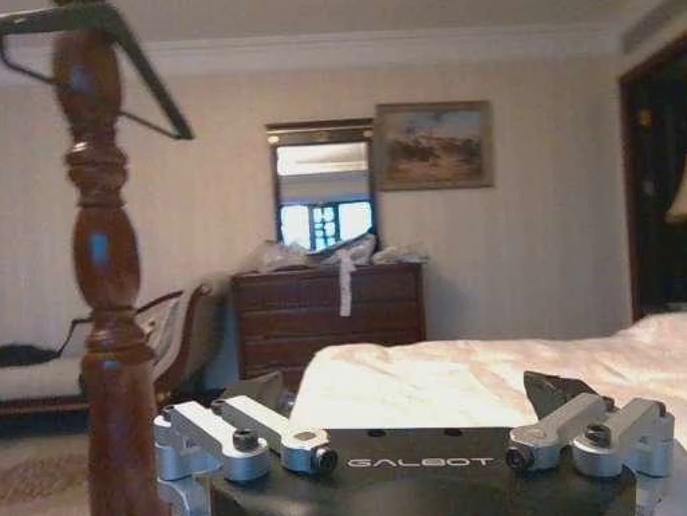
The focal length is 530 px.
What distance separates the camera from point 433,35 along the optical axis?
3767mm

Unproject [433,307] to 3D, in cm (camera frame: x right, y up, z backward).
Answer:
(64.5, -35.7, -375.8)

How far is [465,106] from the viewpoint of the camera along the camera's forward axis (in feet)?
12.346

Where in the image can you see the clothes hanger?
(133, 54)

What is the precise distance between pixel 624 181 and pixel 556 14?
1268mm

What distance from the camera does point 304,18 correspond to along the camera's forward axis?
11.381ft

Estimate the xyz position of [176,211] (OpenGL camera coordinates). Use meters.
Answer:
(-1.175, 0.329, -3.800)

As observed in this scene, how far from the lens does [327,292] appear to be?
327.6 cm

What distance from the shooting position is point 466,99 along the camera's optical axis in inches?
148.25

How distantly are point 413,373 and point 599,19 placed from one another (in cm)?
345.0

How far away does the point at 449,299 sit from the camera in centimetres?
375.7

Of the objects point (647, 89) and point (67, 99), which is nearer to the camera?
point (67, 99)

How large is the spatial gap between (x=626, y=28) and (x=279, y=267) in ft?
9.565

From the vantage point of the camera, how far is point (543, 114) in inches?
148.01

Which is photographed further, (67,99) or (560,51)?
(560,51)

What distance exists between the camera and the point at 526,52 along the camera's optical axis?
3.762m

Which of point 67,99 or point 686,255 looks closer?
point 67,99

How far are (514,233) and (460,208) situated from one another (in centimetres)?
44.0
